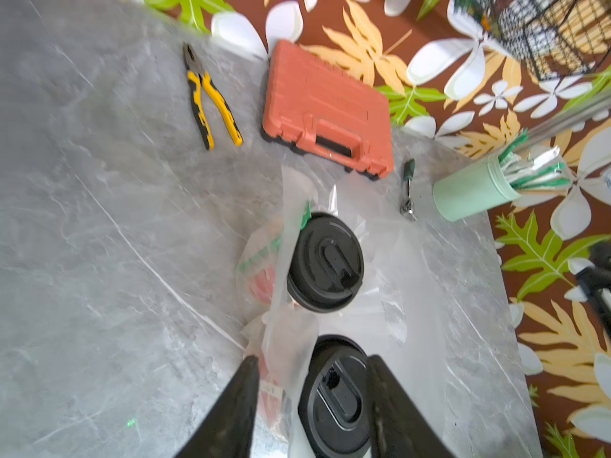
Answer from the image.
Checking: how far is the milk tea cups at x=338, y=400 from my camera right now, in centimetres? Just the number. 19.8
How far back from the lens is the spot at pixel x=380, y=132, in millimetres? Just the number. 519
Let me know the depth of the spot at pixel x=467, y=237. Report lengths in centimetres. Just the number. 66.3
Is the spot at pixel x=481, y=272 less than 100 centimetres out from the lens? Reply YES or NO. YES
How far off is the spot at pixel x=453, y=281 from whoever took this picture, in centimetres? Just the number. 58.6
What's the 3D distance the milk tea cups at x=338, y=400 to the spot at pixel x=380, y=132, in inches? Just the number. 18.2
